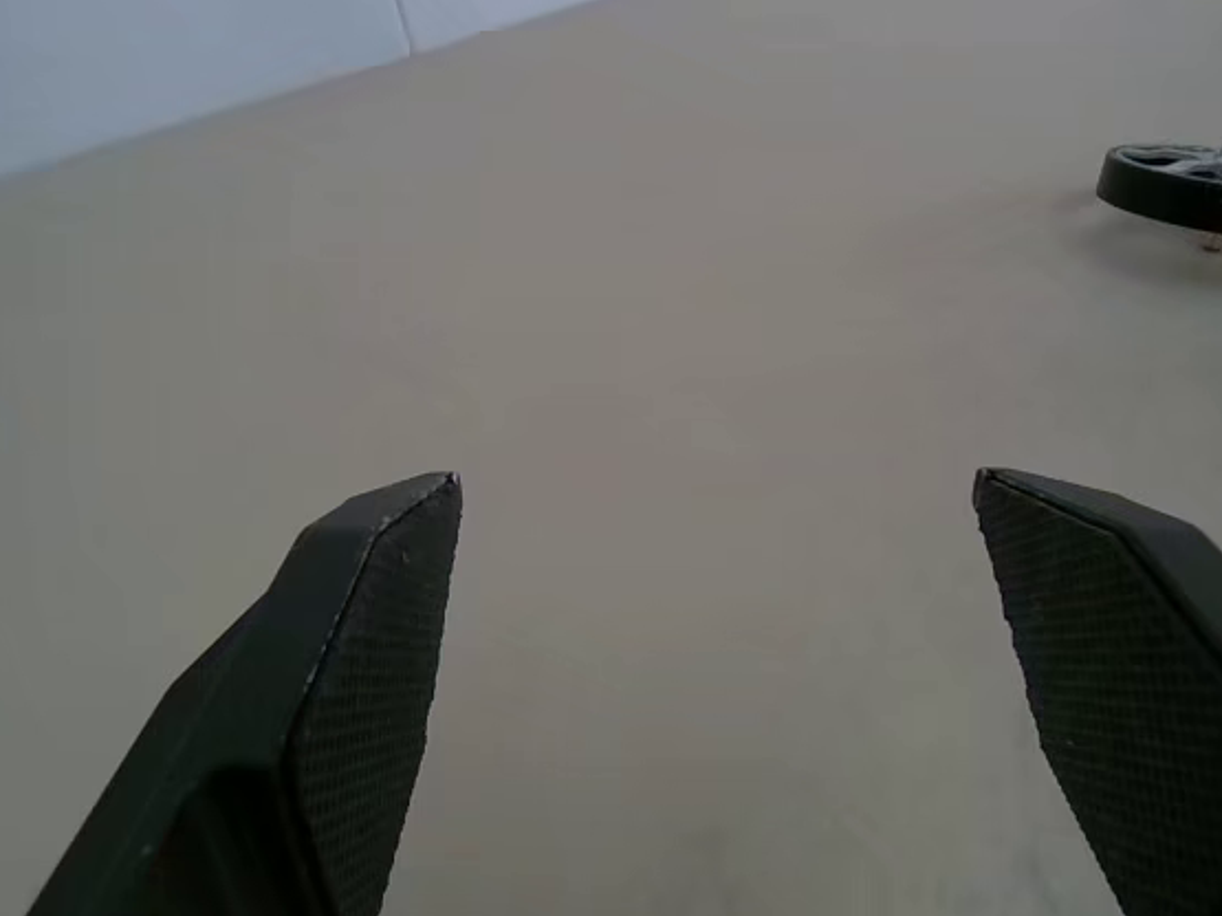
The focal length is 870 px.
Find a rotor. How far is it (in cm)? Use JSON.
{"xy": [1214, 190], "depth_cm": 24.4}
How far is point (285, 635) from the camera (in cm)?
6.5
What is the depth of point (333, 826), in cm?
6.3
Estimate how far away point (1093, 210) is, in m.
0.295
